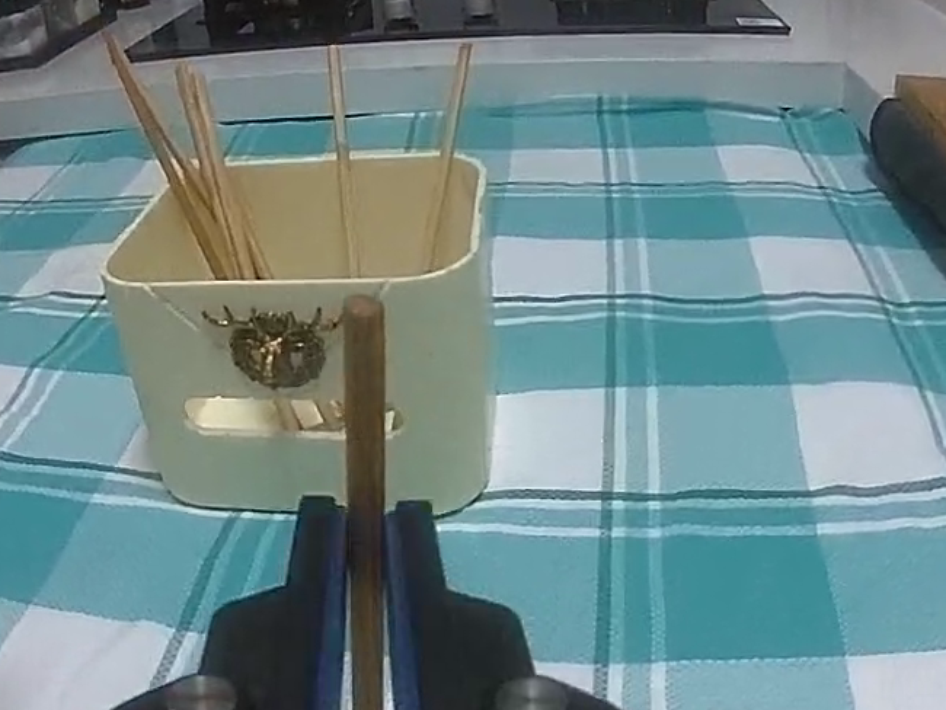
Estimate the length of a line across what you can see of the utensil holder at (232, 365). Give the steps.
Physical size ≈ 15.7 cm
Edges: (117, 333), (491, 333)
Size in pixels = 491 − 117 = 374 px
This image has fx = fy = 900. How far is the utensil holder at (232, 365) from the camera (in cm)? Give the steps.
Distance from the camera = focal length × physical size ÷ size in pixels = 900 × 15.7 ÷ 374 = 37.8 cm
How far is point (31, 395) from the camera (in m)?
0.513
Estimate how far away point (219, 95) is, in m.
0.880
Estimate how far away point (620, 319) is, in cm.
50.8
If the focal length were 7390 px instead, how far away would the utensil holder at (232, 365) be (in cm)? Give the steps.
Distance from the camera = focal length × physical size ÷ size in pixels = 7390 × 15.7 ÷ 374 = 310.2 cm
